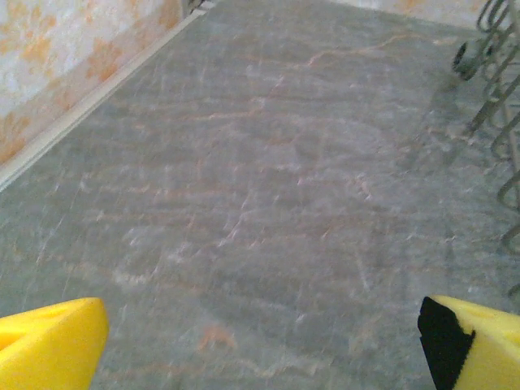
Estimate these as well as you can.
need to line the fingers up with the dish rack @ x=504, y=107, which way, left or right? Right, I think.
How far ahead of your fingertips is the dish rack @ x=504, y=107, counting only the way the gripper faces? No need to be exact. 8 in in the pointing direction.
